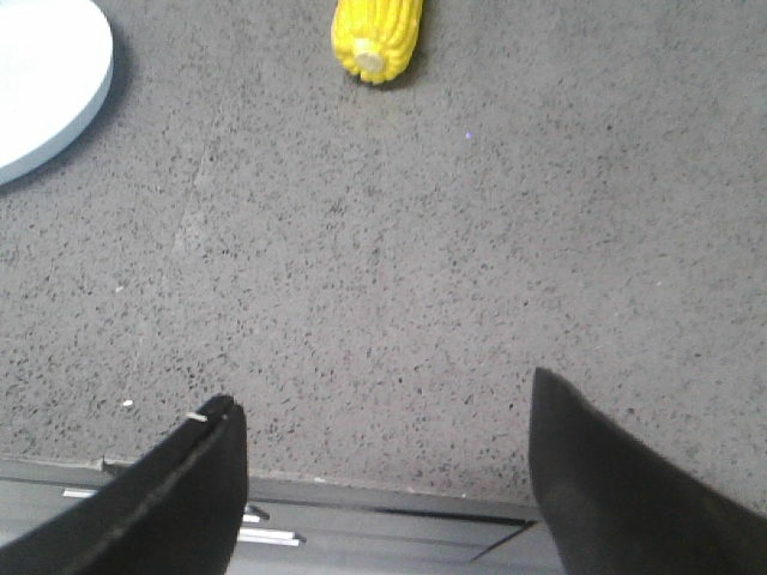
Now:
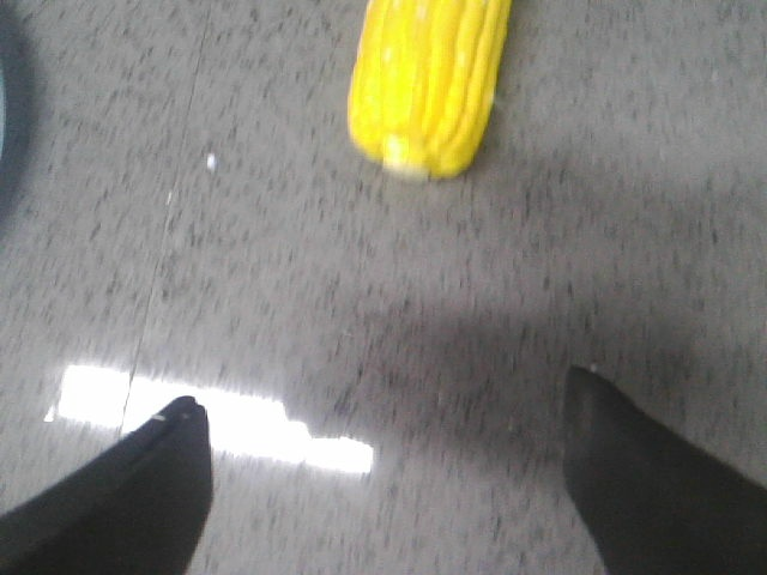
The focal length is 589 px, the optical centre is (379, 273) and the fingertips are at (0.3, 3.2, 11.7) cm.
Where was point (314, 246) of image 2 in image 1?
[312, 128]
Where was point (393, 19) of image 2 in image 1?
out of view
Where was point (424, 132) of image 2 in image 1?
[376, 28]
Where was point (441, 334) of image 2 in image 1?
[402, 166]
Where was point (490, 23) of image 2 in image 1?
out of view
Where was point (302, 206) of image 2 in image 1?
[304, 109]
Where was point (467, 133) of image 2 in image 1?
[403, 34]
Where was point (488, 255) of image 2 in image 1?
[428, 125]
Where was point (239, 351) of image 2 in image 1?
[262, 185]
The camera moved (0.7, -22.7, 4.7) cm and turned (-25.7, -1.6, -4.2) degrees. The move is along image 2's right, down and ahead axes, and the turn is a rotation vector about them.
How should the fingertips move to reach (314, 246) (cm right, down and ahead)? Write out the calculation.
In image 1: (312, 128)
Lens distortion: small
Without the rotation = (312, 128) rotated by (25.7, 1.6, 4.2) degrees = (339, -218)
Parallax in y = -218 - 246 = -464 px
Pixels from centre = -218 - 273 = -491 px
Depth = (focal length · move down - pixels from centre · move ahead) / parallax = (589 · (-22.7) - (-491) · 4.7) / (-464) = (-13370.3 - (-2307.7)) / (-464) = -11062.6 / (-464) = 23.8 cm
Right of the camera = (x - centre x) · depth / focal length = (314 - 379) · 23.8 / 589 = -2.6 cm
Down from the camera = (y - centre y) · depth / focal length = (246 - 273) · 23.8 / 589 = -1.1 cm
From the fingertips = (right, down, depth) - fingertips = (-2.6, -1.1, 23.8) - (0.3, 3.2, 11.7) = (-2.9, -4.3, 12.1) cm
Would the fingertips close on that exact spot? no
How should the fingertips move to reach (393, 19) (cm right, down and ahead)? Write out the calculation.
In image 1: out of view, so can't triangulate
Depth by eye ≈ 20.3 cm
Right of the camera = (x - centre x) · depth / focal length = (393 - 379) · 20.3 / 589 = 0.5 cm
Down from the camera = (y - centre y) · depth / focal length = (19 - 273) · 20.3 / 589 = -8.8 cm
From the fingertips = (right, down, depth) - fingertips = (0.5, -8.8, 20.3) - (0.3, 3.2, 11.7) = (0.2, -12.0, 8.6) cm
Would the fingertips close on that exact spot? no
